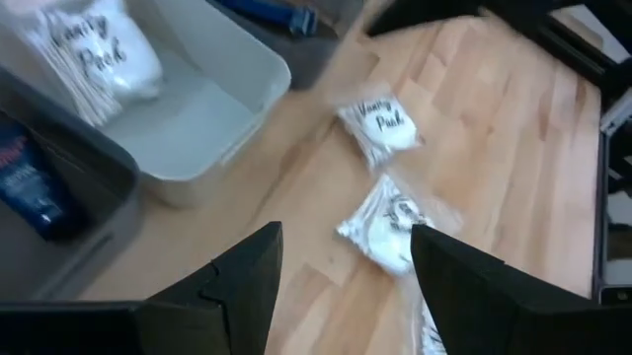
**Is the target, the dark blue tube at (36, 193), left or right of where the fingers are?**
left

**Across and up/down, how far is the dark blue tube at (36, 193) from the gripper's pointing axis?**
left: 21.3 cm, down: 3.1 cm

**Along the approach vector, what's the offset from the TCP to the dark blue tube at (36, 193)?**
11.2 cm

